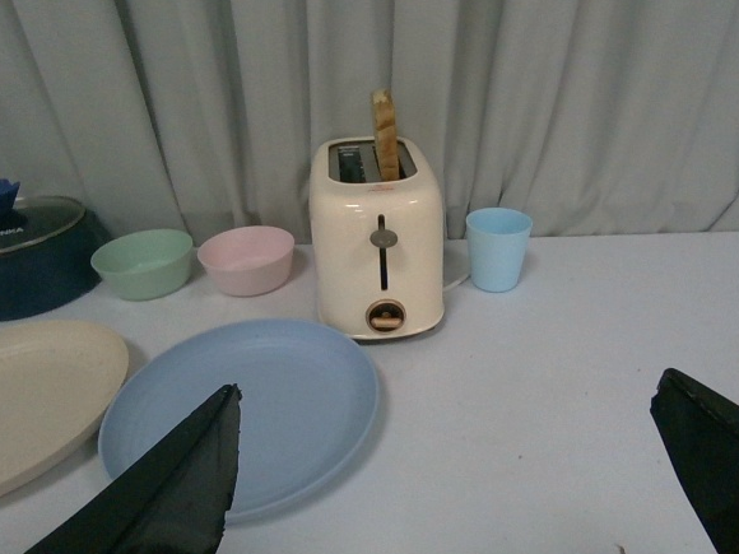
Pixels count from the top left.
Measured from the camera, the point at column 391, row 474 is 15.5 in away.
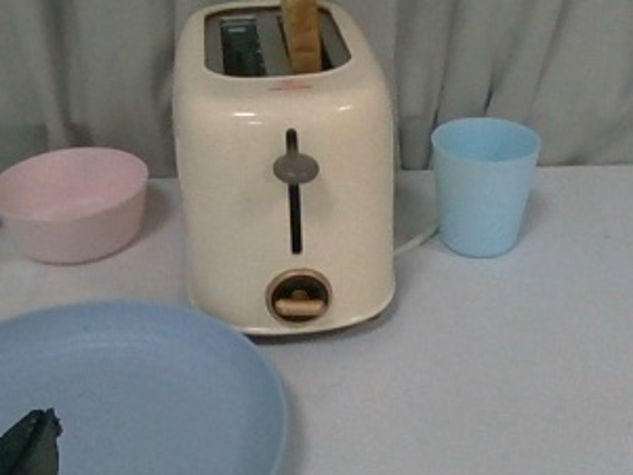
Measured from the camera, the point at column 448, row 167 is 23.2 in away.
